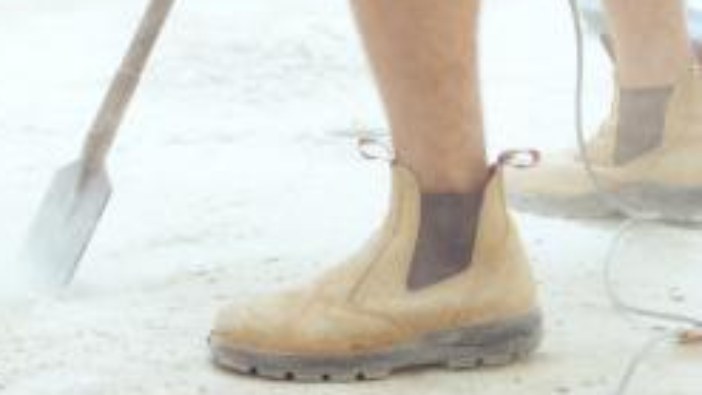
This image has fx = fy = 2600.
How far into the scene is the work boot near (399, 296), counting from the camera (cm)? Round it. It's 228 cm away.
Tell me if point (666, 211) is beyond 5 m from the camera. no
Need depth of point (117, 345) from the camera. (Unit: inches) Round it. Depth: 91 in.
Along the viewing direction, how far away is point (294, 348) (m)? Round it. Depth: 2.25 m.
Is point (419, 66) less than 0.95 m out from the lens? no
